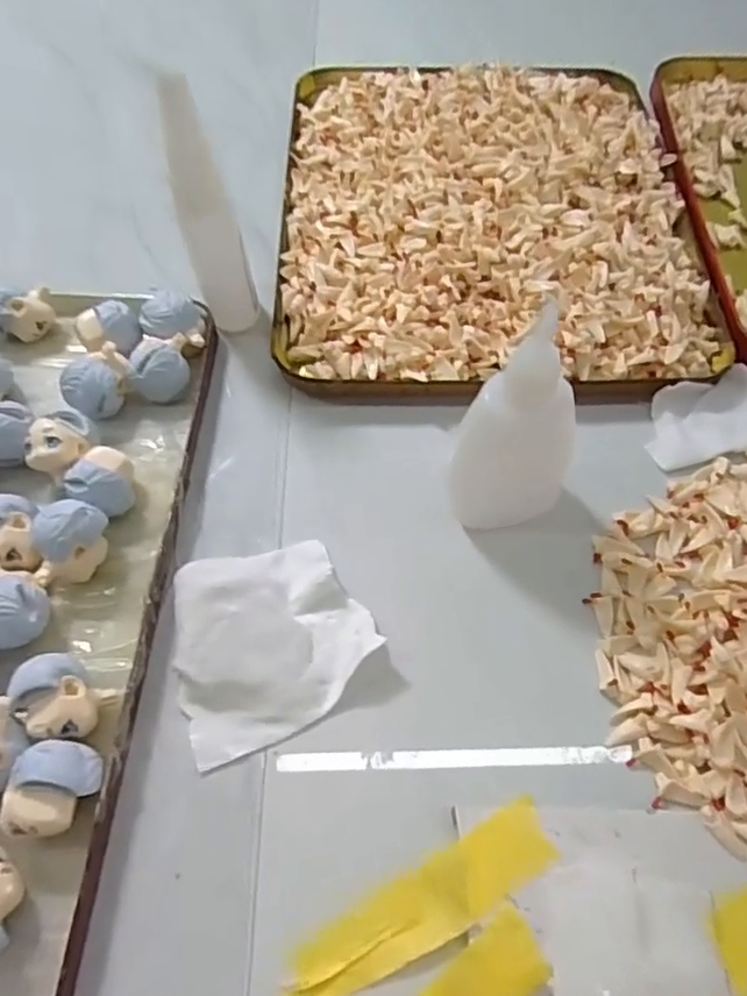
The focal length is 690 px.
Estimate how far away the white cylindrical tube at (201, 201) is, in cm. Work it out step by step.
Edges: (158, 70), (242, 332)
Actual span ≈ 11.0 cm
Apparent span = √((242 - 158)² + (332 - 70)²) = 275 px
Depth = focal length · actual span / apparent span = 690 · 11.0 / 275 = 27.6 cm
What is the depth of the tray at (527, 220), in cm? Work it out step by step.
Edges: (270, 341), (731, 341)
Actual span ≈ 23.0 cm
Apparent span = 731 - 270 = 461 px
Depth = focal length · actual span / apparent span = 690 · 23.0 / 461 = 34.4 cm
